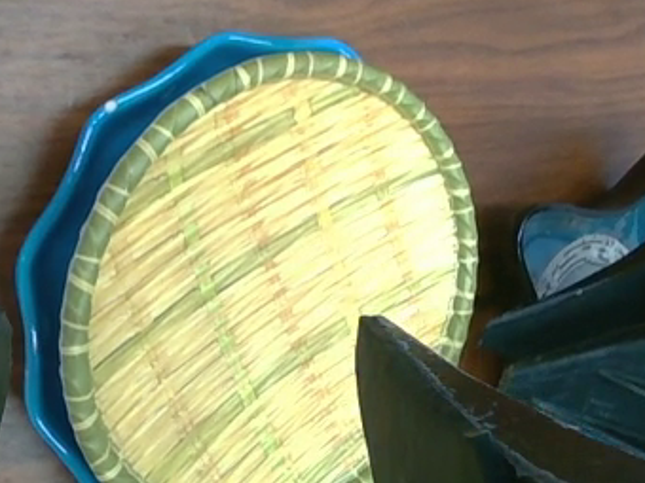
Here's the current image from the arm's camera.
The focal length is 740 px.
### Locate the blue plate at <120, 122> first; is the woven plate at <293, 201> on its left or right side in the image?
right

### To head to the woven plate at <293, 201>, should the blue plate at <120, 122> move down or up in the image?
down

